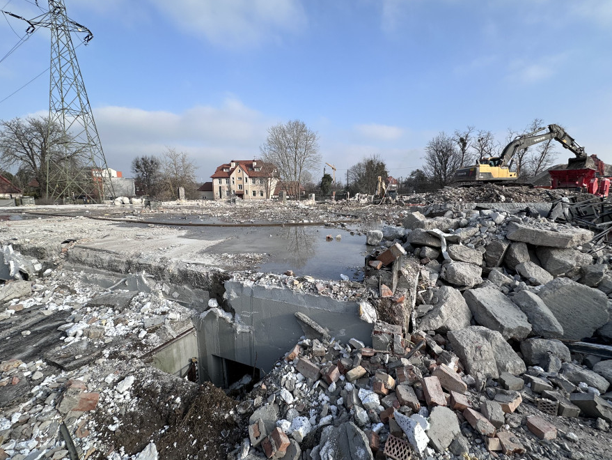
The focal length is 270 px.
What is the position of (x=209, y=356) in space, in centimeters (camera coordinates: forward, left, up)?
(408, 145, -194)

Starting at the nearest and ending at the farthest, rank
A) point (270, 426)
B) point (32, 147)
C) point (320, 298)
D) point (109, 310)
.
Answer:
1. point (270, 426)
2. point (320, 298)
3. point (109, 310)
4. point (32, 147)

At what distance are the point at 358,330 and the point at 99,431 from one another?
2.54 metres

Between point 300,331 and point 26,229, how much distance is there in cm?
850

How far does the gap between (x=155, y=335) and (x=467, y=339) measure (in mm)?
3814

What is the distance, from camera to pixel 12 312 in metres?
4.23

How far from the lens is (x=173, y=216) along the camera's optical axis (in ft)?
37.6

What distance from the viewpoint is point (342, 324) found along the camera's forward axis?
9.98 feet

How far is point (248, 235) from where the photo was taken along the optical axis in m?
6.96

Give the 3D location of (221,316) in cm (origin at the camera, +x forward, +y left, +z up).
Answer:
(387, 120, -126)

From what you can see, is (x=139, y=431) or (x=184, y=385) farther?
(x=184, y=385)

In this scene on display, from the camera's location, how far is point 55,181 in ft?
68.9

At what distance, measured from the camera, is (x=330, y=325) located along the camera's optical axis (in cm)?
312

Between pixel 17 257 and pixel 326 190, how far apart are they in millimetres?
33782

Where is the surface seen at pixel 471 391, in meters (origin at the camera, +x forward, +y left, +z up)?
(2.20, -1.43, -1.39)

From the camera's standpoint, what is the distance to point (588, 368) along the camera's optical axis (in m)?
2.56

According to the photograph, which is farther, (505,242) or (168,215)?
(168,215)

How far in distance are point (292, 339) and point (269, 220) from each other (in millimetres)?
7059

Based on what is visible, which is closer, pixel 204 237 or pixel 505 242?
pixel 505 242

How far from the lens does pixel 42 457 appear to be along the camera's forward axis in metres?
2.09

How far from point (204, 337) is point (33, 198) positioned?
943 inches

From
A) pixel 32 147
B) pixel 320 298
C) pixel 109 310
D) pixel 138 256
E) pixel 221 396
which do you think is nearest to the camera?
pixel 221 396

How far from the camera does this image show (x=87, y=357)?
3.19 metres
